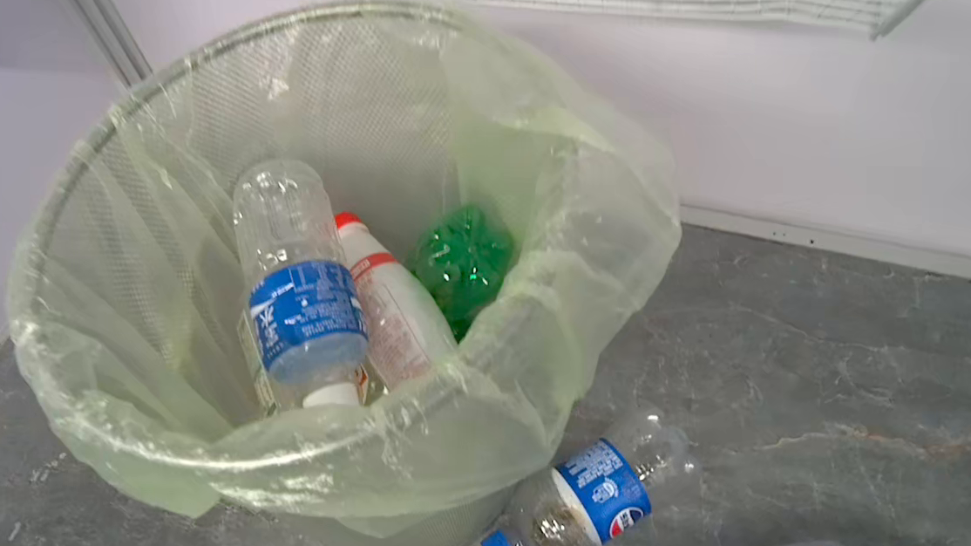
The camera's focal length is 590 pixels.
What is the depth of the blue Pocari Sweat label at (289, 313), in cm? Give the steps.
Real size ≈ 6.2 cm
Opposite edges: (252, 326), (354, 291)
Apparent size = √((354 - 252)² + (326 - 291)²) = 108 px
Depth = focal length · real size / apparent size = 590 · 6.2 / 108 = 33.9 cm
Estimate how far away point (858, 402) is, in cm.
44.8
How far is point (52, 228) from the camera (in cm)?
29.4
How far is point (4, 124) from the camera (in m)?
0.66
